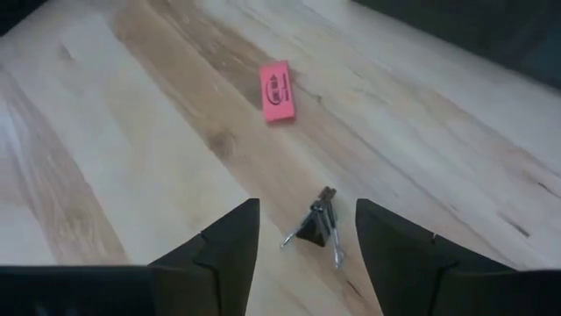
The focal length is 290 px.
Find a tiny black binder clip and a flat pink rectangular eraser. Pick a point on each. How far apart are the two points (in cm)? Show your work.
Tiny black binder clip: at (317, 225), depth ≈ 14.0 cm
Flat pink rectangular eraser: at (278, 90), depth ≈ 19.7 cm
Difference in the image plane ≈ 8.2 cm
Depth difference = 19.7 − 14.0 = 5.7 cm
Distance = √(difference in the image plane² + depth difference²) = √(8.2² + 5.7²) = 10.0 cm
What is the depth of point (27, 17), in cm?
30.5
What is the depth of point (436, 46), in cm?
19.0
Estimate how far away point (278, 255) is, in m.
0.167
